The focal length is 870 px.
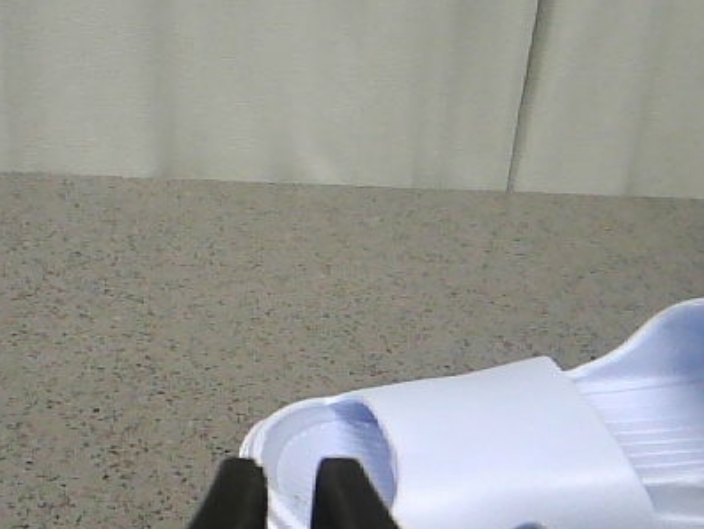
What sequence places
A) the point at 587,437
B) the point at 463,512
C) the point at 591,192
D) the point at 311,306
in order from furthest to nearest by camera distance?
1. the point at 591,192
2. the point at 311,306
3. the point at 587,437
4. the point at 463,512

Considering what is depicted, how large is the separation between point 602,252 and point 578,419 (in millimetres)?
298

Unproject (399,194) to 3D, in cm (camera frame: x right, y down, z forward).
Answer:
(3.4, -5.0, 62.5)

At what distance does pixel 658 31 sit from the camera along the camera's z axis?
0.62 m

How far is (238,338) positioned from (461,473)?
6.92 inches

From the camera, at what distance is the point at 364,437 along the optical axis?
317 mm

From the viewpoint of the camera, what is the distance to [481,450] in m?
0.29

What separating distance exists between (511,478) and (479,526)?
0.064 ft

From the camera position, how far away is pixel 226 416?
37.5cm

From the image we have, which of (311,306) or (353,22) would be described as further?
(353,22)

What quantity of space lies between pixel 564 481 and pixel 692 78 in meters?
0.46

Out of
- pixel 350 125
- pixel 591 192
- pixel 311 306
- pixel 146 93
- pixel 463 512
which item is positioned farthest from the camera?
pixel 591 192

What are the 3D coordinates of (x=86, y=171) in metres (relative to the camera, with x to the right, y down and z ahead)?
(-0.181, -0.063, 0.584)

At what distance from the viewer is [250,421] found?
374 millimetres

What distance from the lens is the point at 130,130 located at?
0.58 m

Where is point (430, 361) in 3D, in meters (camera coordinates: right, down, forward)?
(0.038, 0.048, 0.436)

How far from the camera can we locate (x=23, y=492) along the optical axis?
0.32 meters

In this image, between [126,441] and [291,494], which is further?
[126,441]

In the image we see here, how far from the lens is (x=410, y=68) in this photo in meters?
0.60

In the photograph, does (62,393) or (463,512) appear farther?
(62,393)

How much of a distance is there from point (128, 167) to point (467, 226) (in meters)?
0.23

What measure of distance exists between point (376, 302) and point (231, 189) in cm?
16.6

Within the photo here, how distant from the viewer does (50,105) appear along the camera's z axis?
0.56 metres
